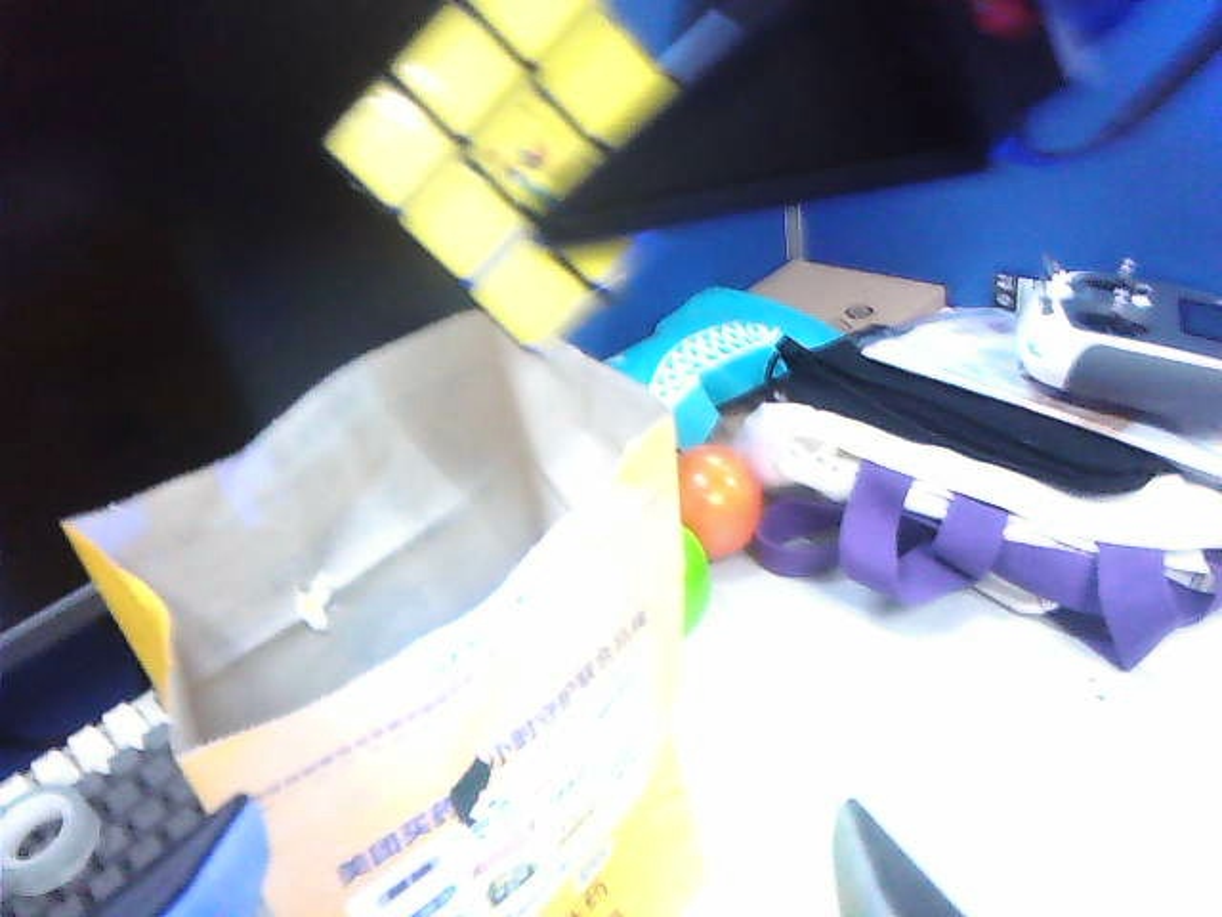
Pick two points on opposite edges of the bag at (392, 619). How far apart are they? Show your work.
True size ≈ 16.2 cm
Opposite edges: (125, 631), (680, 608)
Apparent size = sqrt((680 - 125)^2 + (631 - 608)^2) = 555 px
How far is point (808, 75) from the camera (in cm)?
15.1
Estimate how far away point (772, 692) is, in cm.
49.5
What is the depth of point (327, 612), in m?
0.29
